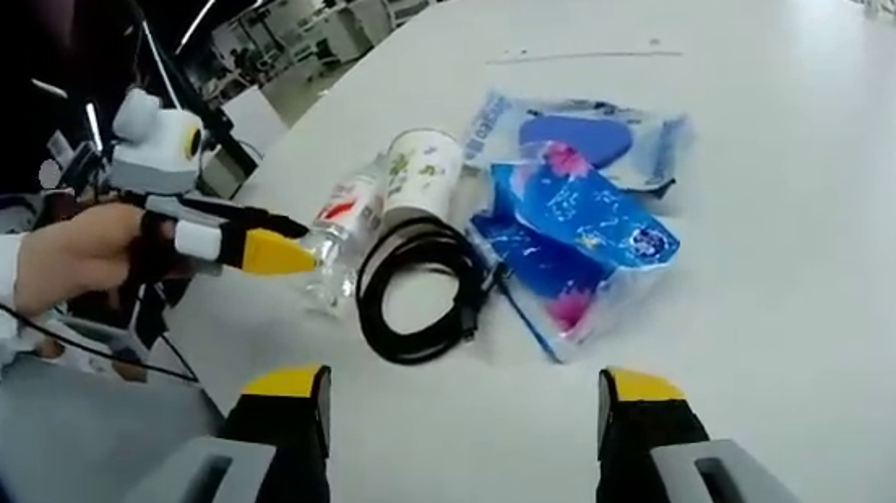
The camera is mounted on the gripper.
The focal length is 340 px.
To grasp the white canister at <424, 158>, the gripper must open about 5.6 centimetres.
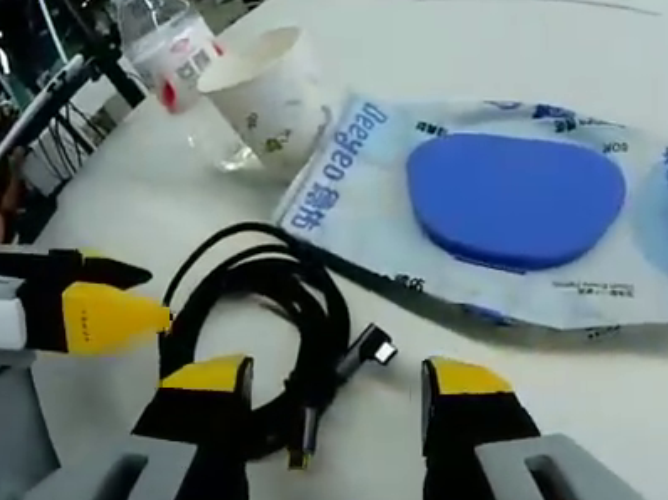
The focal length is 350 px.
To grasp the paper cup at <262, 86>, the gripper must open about 5.8 centimetres.
